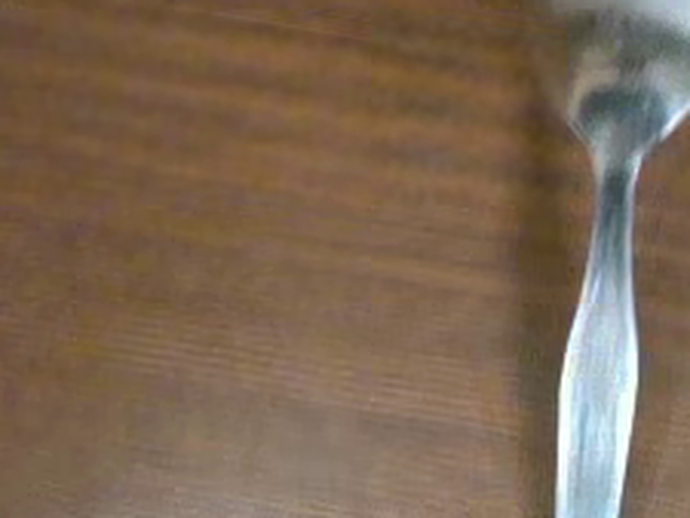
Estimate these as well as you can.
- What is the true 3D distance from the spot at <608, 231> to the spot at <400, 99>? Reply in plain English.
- The real-world distance between the spot at <608, 231> and the spot at <400, 99> is approximately 37 mm.
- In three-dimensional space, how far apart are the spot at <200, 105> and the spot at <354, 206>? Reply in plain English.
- Measured point to point, the spot at <200, 105> and the spot at <354, 206> are 27 mm apart.
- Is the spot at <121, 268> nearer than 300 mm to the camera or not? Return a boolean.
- true
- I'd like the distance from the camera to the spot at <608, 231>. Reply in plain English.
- In camera coordinates, the spot at <608, 231> has a depth of 131 mm.
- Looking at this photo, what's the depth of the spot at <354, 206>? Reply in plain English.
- The camera sees the spot at <354, 206> at a depth of 156 mm.
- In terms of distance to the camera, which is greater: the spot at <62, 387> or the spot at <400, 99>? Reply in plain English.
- Of the spot at <62, 387> and the spot at <400, 99>, the one sitting further away is the spot at <62, 387>.
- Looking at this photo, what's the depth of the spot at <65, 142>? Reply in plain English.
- The image puts the spot at <65, 142> at a depth of 170 mm.
